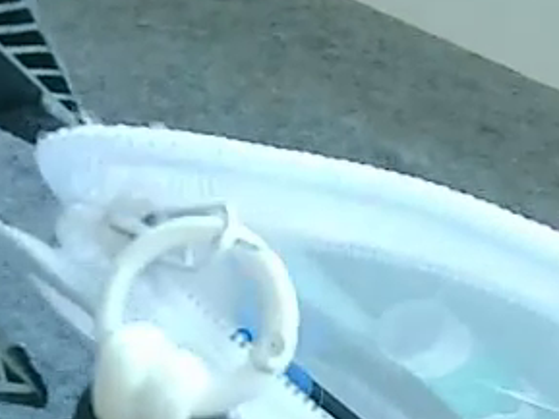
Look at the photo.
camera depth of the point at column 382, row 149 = 449 mm
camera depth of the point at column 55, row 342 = 321 mm
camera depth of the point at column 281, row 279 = 96 mm
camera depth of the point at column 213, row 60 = 480 mm
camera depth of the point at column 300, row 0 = 543 mm
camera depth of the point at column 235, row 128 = 441 mm
